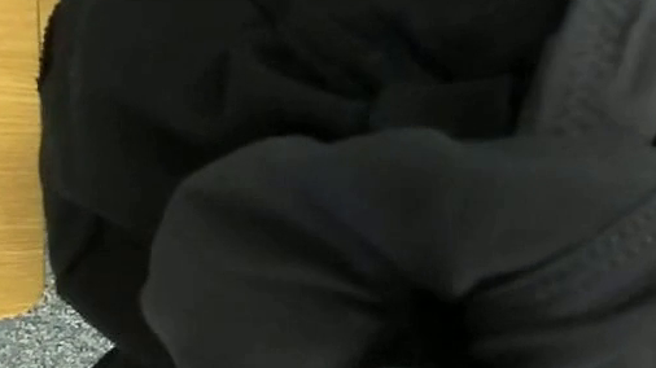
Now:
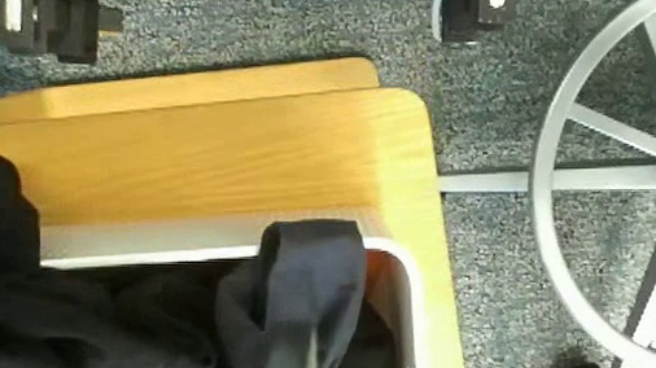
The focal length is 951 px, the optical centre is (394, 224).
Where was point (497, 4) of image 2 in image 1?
out of view
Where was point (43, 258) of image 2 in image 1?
out of view
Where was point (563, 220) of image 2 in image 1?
hidden
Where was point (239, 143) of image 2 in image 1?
out of view
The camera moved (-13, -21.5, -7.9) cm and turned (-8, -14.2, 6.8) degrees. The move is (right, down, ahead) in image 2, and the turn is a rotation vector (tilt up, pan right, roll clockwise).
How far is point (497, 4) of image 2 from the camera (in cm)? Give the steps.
Same point in image 1: out of view, so can't triangulate
Depth by eye ≈ 46.1 cm
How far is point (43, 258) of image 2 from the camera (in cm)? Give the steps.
Same point in image 1: out of view, so can't triangulate
Depth by eye ≈ 51.2 cm
